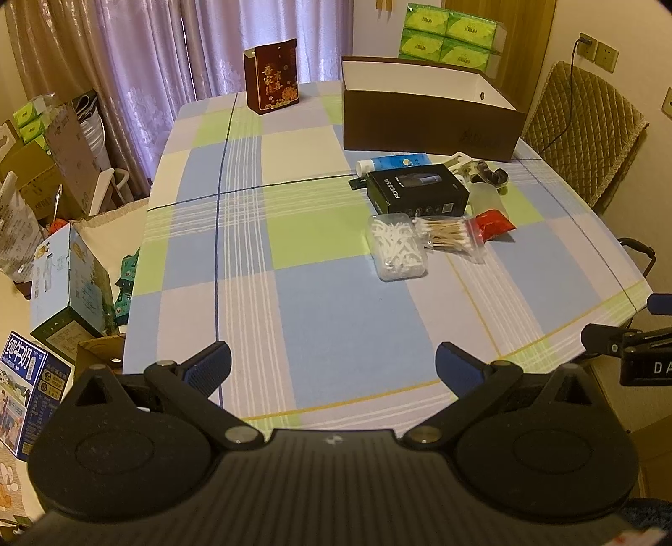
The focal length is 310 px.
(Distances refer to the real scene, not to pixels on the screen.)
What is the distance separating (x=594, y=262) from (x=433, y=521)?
53.7 centimetres

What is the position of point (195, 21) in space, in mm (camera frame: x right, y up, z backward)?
(-659, 1183, -1033)

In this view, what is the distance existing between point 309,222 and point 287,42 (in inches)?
16.77

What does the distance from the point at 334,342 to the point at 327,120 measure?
496 millimetres

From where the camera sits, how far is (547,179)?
1.696ft

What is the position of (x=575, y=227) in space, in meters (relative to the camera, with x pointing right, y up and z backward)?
(0.428, 0.074, -0.430)

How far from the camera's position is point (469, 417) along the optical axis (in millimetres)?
65

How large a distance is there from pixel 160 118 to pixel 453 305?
1.724 metres

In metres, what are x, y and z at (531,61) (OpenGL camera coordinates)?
(0.740, 0.780, -0.804)

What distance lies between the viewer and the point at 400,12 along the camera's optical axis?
2.754ft

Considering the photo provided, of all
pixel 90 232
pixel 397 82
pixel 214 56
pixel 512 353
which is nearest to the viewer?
pixel 512 353

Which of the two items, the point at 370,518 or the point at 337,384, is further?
the point at 337,384

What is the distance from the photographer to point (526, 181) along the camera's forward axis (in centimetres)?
50.7

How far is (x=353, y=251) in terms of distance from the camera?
394mm

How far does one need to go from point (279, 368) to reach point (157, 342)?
0.146m

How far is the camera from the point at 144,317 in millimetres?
325

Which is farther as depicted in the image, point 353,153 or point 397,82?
point 397,82

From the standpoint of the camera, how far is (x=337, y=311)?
1.105ft

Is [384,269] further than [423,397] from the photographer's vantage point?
Yes

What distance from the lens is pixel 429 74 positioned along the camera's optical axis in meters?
0.614

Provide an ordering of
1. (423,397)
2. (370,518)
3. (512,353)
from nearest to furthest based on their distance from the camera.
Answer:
(370,518) → (423,397) → (512,353)

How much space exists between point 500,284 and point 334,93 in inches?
24.73

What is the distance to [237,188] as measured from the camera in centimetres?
47.4
